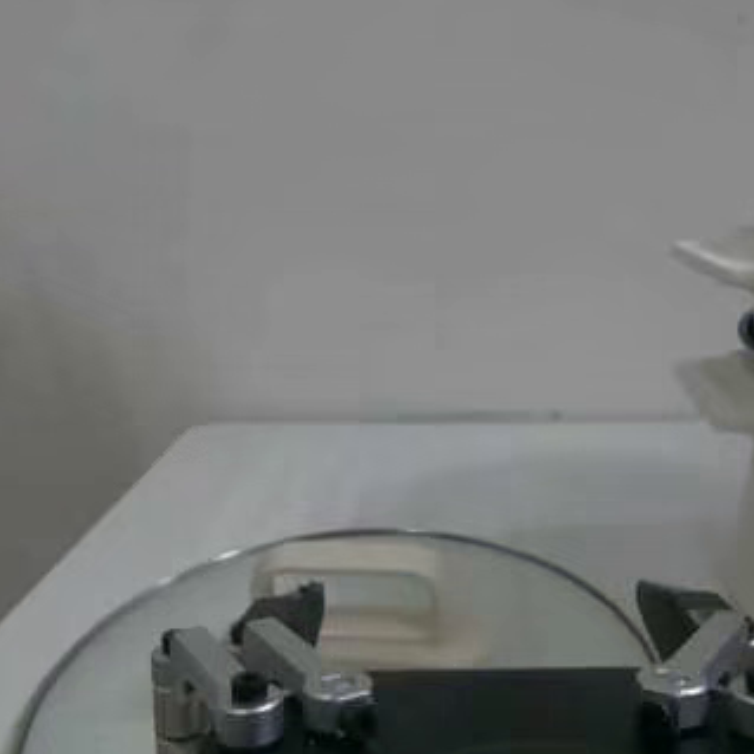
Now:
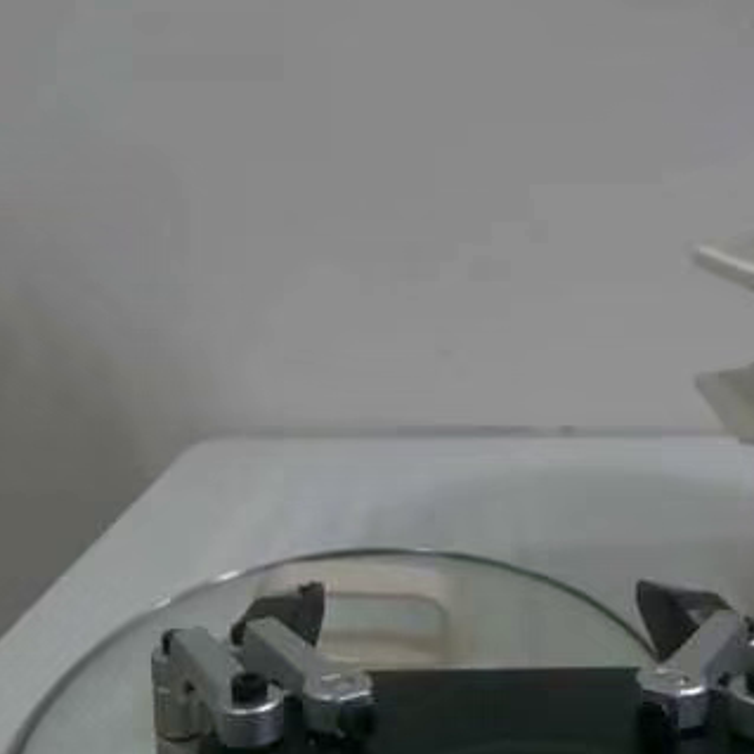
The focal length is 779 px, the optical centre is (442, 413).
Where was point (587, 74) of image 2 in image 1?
[576, 67]
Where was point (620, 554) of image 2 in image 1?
[605, 535]
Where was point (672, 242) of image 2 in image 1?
[658, 232]
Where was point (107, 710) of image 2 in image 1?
[113, 683]
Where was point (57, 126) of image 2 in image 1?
[55, 115]
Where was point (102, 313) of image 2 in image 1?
[100, 300]
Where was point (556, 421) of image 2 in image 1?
[545, 408]
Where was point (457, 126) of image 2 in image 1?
[448, 118]
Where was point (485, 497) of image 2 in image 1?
[475, 481]
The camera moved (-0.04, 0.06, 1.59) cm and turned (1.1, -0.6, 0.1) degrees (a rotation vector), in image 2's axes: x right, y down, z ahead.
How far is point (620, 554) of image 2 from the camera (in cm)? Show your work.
Match in image 1: (605, 535)
Lens distortion: small
With the camera's turn undone = (605, 535) rotated by (-1.1, 0.6, -0.1) degrees = (614, 550)
Shift in x = 614 - 620 = -6 px, too small to triangulate
Depth ≈ 47.8 cm
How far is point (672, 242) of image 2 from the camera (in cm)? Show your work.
Match in image 1: (658, 232)
Lens distortion: small
With the camera's turn undone = (658, 232) rotated by (-1.1, 0.6, -0.1) degrees = (666, 247)
Shift in x = 666 - 672 = -6 px, too small to triangulate
Depth ≈ 62.8 cm
